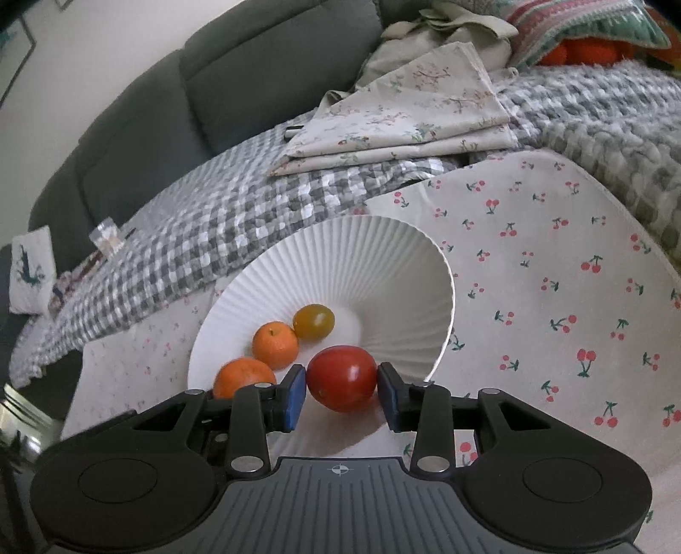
<question>Estimate depth: the yellow-green tomato at (313, 320). (Unit: cm)</question>
<answer>23.9</answer>
<question>the red tomato at (342, 376) vs the white ribbed plate at (383, 255), which is further away</question>
<answer>white ribbed plate</answer>
<question>Camera-to-cherry-print cloth at (553, 277) range (cm)?</question>
<answer>18.3</answer>
<question>Report the depth value at the point at (318, 229). (Unit: cm)</question>
<answer>29.3</answer>
<question>What distance is the point at (344, 523) from the camera at (cm)?</question>
<answer>4.2</answer>
<question>Distance to the point at (289, 205) exceeds distance to the point at (411, 361) by how much (cm)?</question>
<answer>18.7</answer>
<question>Which is nearer in depth, the point at (325, 298) or the point at (305, 408)?</question>
<answer>point at (305, 408)</answer>
